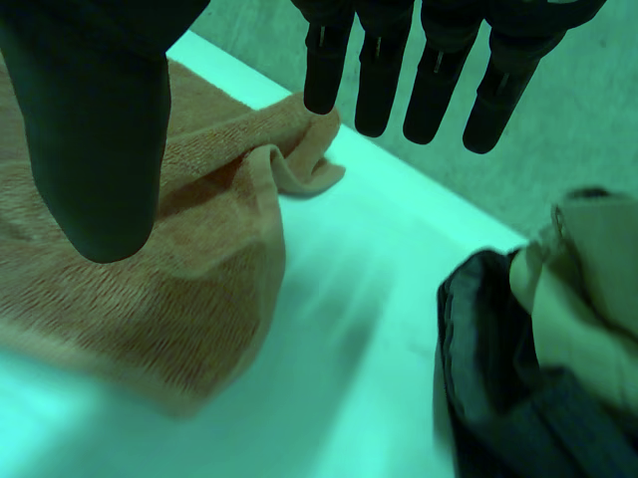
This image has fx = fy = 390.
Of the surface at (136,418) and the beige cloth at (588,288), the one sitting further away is the beige cloth at (588,288).
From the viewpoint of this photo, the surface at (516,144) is 54 cm away.
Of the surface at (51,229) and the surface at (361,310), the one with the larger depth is the surface at (361,310).
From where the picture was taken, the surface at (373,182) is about 46 cm away.
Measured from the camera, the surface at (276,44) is 60 cm away.
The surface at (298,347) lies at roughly 21 cm from the camera.
